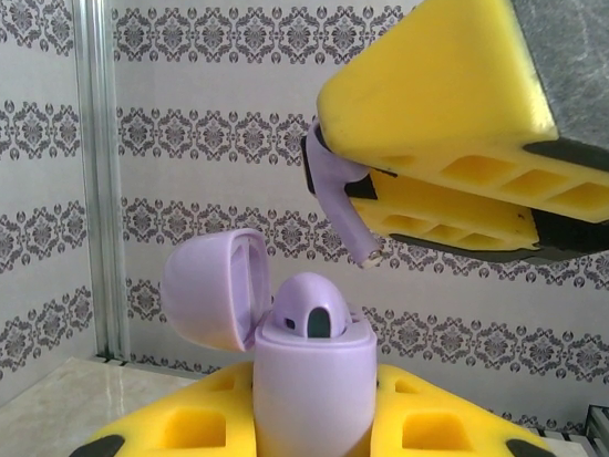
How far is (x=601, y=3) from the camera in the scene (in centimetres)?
7.3

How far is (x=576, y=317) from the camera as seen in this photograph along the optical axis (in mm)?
564

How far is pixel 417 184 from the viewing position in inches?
4.19

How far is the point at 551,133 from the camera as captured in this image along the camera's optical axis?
66mm

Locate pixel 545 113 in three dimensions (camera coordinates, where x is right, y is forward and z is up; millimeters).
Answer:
(37, 66, 18)

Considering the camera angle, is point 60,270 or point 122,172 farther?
point 122,172

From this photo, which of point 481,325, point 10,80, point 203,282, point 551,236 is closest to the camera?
point 203,282

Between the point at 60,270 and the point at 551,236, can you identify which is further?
the point at 60,270

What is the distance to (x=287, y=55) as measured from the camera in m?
0.58

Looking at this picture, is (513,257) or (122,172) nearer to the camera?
(513,257)

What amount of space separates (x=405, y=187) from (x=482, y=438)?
5.9cm

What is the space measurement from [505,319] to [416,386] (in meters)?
0.57

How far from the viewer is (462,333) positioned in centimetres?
60.3

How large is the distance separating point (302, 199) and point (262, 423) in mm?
549

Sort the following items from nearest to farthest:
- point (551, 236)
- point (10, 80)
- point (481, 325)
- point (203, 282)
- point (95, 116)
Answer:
point (203, 282), point (551, 236), point (10, 80), point (481, 325), point (95, 116)

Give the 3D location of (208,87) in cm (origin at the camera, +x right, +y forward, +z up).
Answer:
(-13.4, 61.1, 19.6)

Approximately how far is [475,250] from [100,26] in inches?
25.94

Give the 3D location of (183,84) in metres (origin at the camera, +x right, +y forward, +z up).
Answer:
(-0.171, 0.618, 0.203)

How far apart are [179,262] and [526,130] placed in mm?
61

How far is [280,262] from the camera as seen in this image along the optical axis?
64.3cm

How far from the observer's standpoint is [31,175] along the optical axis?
0.56m

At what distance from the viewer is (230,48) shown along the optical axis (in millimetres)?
593
